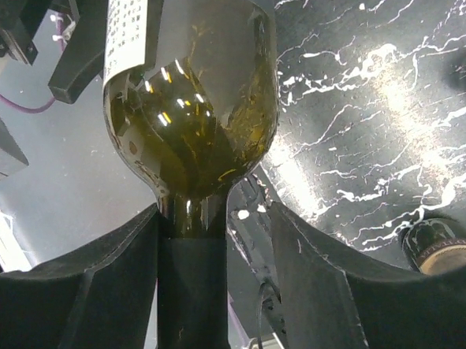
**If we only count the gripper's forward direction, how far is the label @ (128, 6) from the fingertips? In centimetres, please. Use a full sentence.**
Along where the gripper points, the separation between its tips and the label @ (128, 6) is 3.4 centimetres.

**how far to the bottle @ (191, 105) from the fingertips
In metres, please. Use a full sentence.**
The gap between the jaw tips and the bottle @ (191, 105) is about 0.061 metres.

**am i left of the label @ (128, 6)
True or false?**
false

